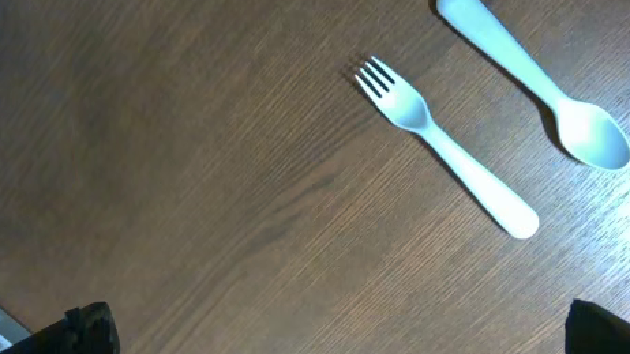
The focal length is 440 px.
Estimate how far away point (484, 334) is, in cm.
31.7
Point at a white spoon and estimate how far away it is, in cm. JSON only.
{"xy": [593, 138], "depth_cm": 28.3}
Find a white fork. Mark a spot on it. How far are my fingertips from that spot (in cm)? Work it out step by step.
Where the fingertips would meet: at (329, 328), depth ≈ 9.5 cm
White fork: at (398, 101), depth ≈ 29.1 cm
Forward = object depth − fingertip depth = 29.1 − 9.5 = 19.6 cm
Right of the fingertips ≈ 4.5 cm
Down from the fingertips ≈ -7.7 cm
Total distance = √(forward² + right² + down²) = √(19.6² + 4.5² + (-7.7)²) = 21.5 cm
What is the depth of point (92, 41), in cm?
30.7
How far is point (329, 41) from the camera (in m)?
0.294
